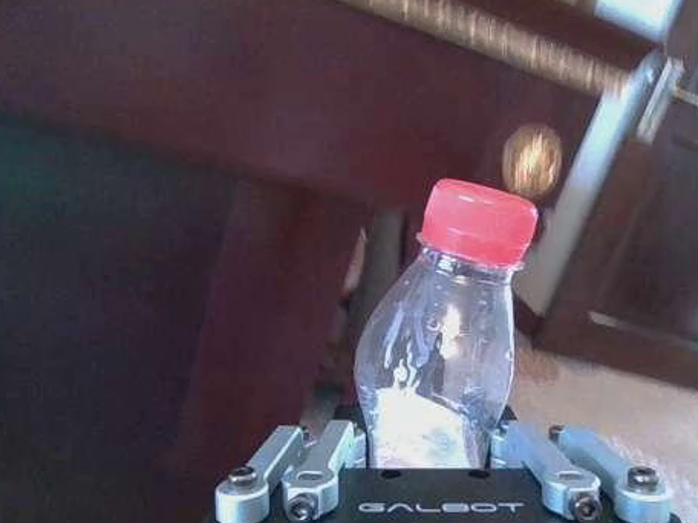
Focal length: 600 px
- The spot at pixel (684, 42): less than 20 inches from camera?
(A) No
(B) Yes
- A
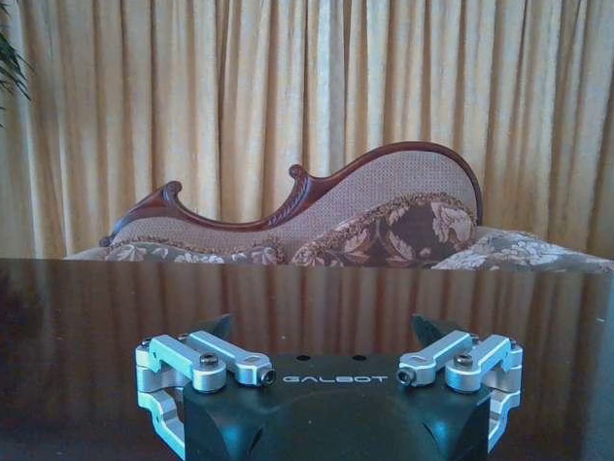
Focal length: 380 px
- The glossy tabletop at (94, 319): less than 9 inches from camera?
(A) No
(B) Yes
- A
